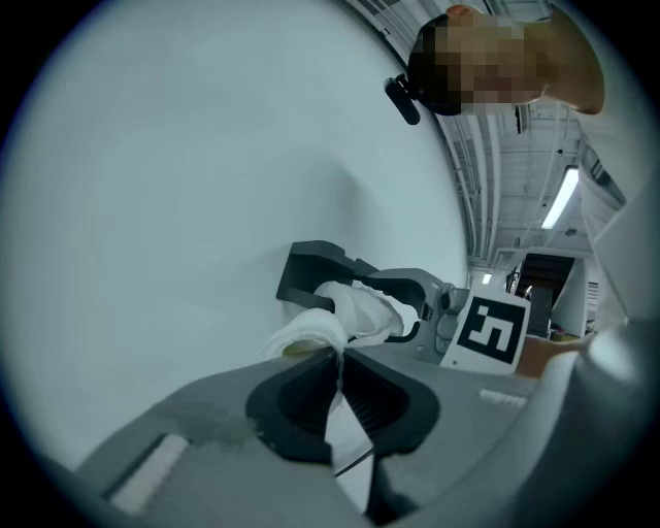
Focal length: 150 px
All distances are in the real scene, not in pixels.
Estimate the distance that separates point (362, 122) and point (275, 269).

about 50.1 cm

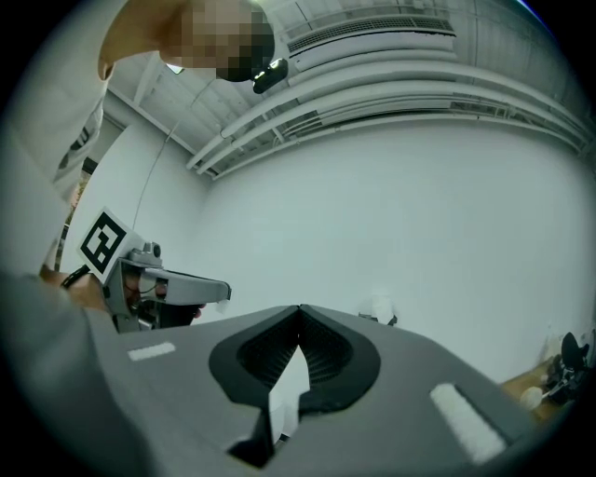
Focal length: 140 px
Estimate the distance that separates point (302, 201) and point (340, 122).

about 91.6 cm

